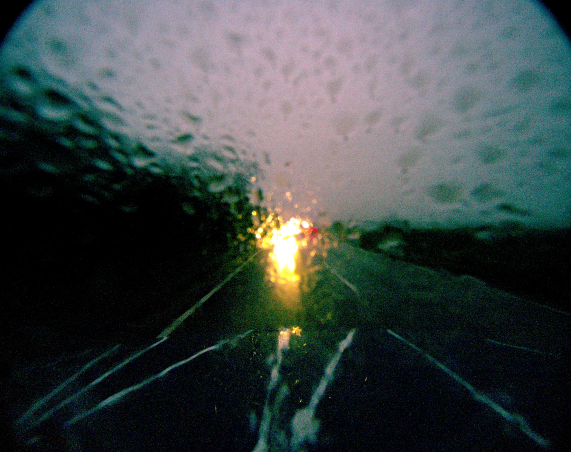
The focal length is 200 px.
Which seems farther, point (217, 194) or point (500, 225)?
point (217, 194)

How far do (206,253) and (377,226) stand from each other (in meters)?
15.4

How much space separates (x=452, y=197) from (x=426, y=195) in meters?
0.24

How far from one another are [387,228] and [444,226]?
17.4 m

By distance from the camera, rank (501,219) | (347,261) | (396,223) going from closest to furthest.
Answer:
(501,219)
(347,261)
(396,223)

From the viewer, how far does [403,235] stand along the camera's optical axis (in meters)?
17.8

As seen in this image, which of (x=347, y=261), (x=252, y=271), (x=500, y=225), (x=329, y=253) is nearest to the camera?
(x=500, y=225)

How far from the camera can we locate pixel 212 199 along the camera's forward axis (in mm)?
17780

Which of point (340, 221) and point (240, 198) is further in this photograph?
point (240, 198)

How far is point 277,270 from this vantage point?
763 cm

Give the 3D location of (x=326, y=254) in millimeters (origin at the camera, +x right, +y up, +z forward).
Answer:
(2285, -1532, 11617)

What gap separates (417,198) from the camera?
2446 mm

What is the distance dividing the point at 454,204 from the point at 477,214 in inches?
18.1

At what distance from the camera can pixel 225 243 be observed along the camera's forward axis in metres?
22.0

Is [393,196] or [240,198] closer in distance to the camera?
[393,196]

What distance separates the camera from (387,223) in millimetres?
17518

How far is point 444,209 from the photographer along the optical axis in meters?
2.08

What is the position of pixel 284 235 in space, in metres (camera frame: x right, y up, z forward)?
(-0.26, -0.96, 27.89)

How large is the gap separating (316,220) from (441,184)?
1304 millimetres

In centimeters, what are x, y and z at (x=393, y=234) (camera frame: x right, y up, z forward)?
(965, -53, 1805)

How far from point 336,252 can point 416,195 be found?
34.8ft

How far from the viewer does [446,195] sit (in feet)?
6.46

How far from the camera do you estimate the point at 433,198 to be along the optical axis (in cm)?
223
